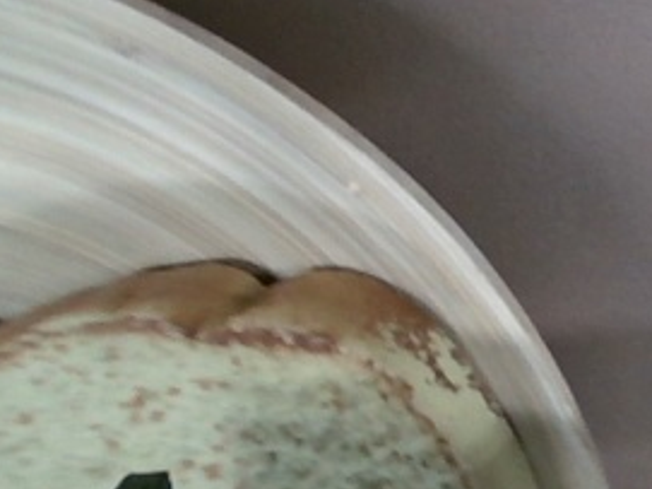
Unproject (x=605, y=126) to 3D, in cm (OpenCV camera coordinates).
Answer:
(5.7, -2.4, 18.4)

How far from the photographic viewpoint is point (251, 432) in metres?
0.181

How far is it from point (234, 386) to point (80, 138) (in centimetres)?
5.3

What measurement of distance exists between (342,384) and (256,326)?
0.018 m

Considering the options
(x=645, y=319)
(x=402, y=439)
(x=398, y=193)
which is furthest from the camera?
(x=645, y=319)

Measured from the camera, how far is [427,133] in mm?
192

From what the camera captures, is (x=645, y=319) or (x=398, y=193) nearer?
(x=398, y=193)

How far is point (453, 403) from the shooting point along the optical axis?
167 mm

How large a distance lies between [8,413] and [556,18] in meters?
0.130

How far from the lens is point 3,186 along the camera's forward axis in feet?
0.636

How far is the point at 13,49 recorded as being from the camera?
0.165 metres

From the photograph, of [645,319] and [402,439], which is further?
[645,319]

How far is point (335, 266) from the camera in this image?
0.576 ft

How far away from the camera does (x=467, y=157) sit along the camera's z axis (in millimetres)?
192

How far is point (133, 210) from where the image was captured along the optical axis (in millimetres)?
187

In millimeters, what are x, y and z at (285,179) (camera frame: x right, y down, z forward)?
(-7, -11, 164)

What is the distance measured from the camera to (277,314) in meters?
0.169

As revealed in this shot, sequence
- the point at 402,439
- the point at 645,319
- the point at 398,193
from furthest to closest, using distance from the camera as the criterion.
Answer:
the point at 645,319 > the point at 402,439 > the point at 398,193

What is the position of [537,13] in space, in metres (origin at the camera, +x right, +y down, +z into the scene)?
(0.042, -0.046, 0.179)

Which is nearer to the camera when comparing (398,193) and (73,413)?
(398,193)

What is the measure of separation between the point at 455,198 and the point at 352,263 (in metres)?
0.035

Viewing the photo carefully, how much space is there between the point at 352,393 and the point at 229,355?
0.023 meters

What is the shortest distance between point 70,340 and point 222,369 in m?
0.028
